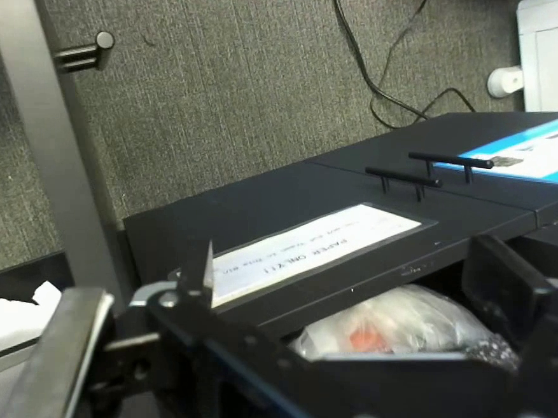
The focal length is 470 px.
How far is it from the surface at (150, 121) over to the plastic bag at (404, 321)? -> 77.8 cm
whether the surface at (157, 317) is farther from the viewer than the plastic bag at (404, 321)
(yes/no) -> no
What's the as-the-crow-flies distance from the surface at (95, 84) to the white label at (297, 253)? -> 67.7 cm
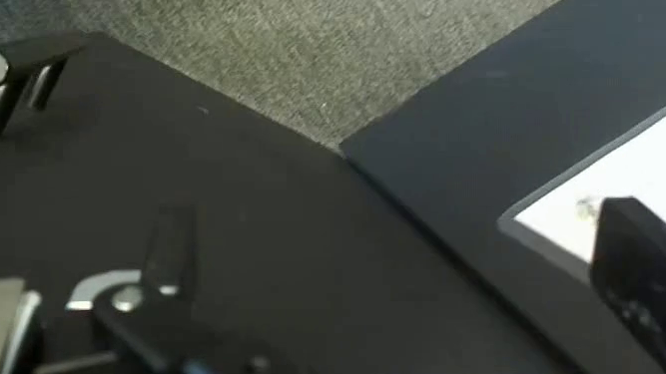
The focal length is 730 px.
How far is it from the surface at (601, 11) over to the surface at (160, 56)? -> 52.4 cm
whether the surface at (607, 168) is farther from the viewer than the surface at (228, 91)
(yes/no) -> no
What's the as-the-crow-flies distance from the surface at (228, 91) to the surface at (623, 269)? -> 83.4 cm
